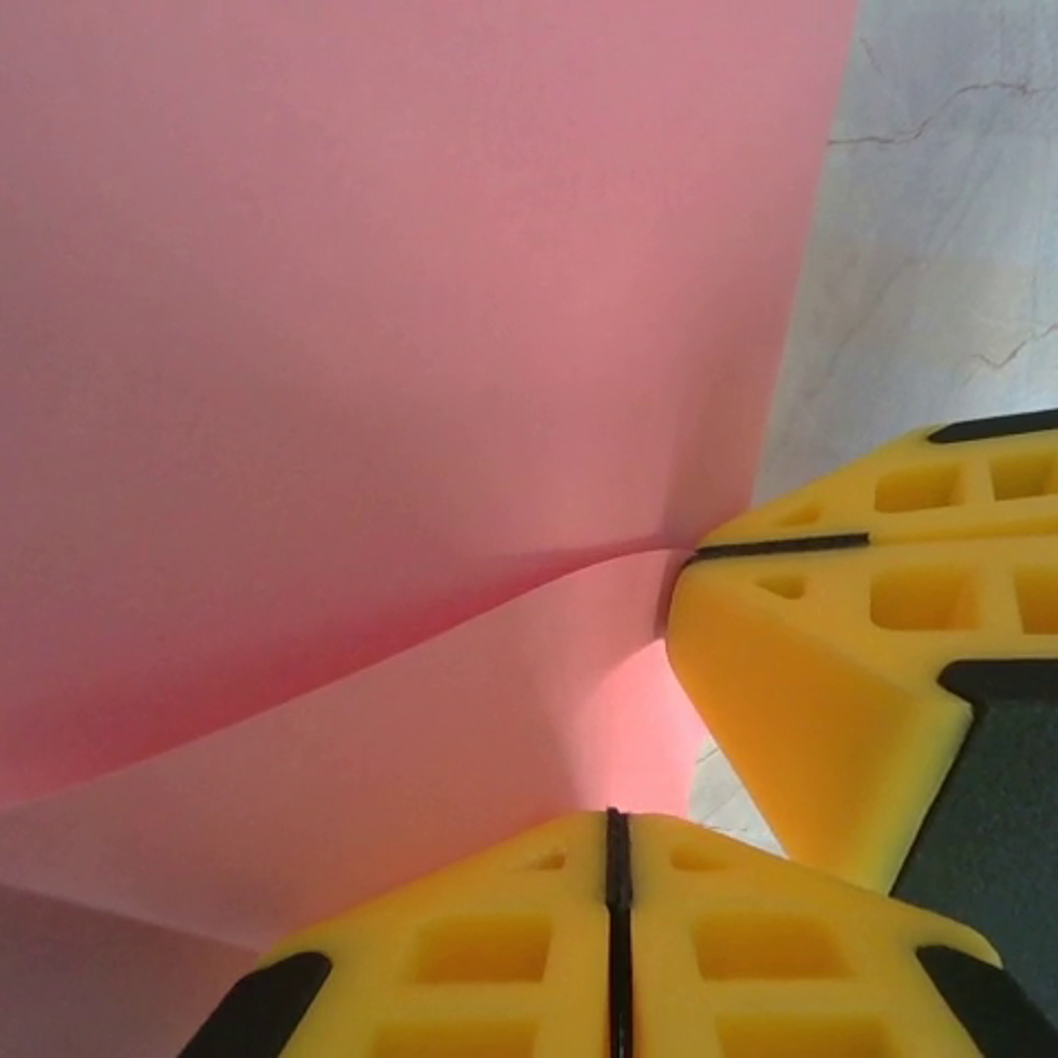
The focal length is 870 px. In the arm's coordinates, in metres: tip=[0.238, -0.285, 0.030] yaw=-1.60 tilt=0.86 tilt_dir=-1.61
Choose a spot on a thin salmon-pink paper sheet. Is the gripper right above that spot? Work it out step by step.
Thin salmon-pink paper sheet: pixel (351, 325)
Going straight down, the gripper lands at: (551, 815)
Offset right in the image ≈ -0.016 m
Offset up in the image ≈ 0.059 m
Image right, in the arm's axes = (cos(yaw), sin(yaw)) = (cos(-1.60), sin(-1.60)) = (-0.029, -1.000)
Image up, in the arm's axes = (-sin(yaw), cos(yaw)) = (1.000, -0.029)
Move = offset right × image right + offset up × image up = -0.016 × (-0.029, -1.000) + 0.059 × (1.000, -0.029) = (0.059, 0.014) m
Target = tip + move = (0.238, -0.285) + (0.059, 0.014) = (0.297, -0.271) m
Length of the move = √(0.059² + 0.014²) = 0.061 m
Lined up (within 0.02 m)? 0.061 ≥ 0.02, so no
